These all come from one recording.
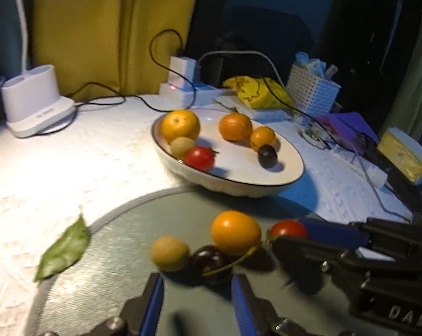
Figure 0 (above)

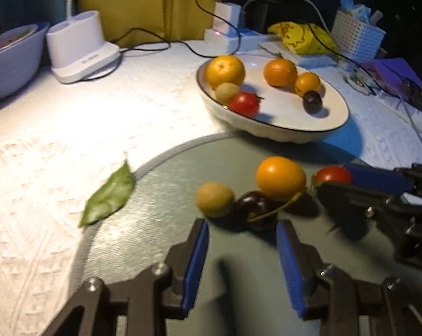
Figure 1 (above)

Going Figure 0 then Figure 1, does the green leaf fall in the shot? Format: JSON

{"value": "no"}

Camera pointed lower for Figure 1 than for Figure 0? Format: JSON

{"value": "yes"}

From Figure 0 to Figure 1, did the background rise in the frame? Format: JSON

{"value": "yes"}

